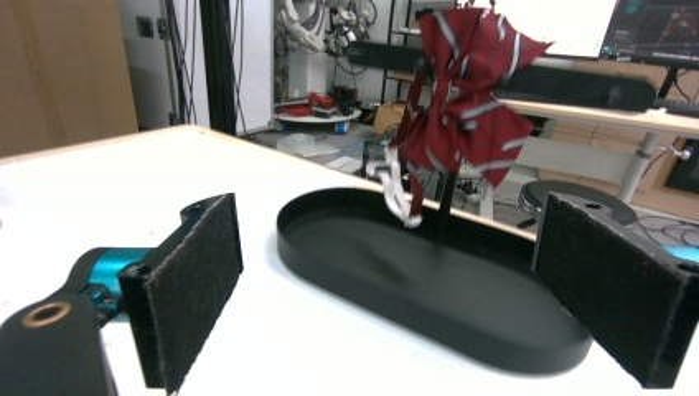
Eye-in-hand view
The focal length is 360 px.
measured distance point (358, 355) to the tray at pixel (429, 289) ... 10.0 cm
